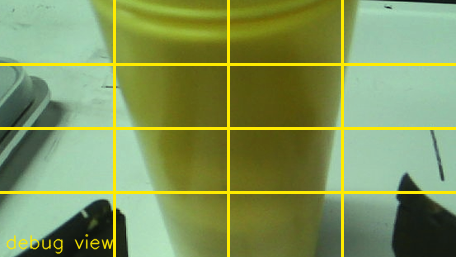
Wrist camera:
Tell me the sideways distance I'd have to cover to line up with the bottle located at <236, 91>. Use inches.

I'd say 0.2 inches left.

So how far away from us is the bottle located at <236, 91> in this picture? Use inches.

The camera is 3.4 inches from the bottle located at <236, 91>.

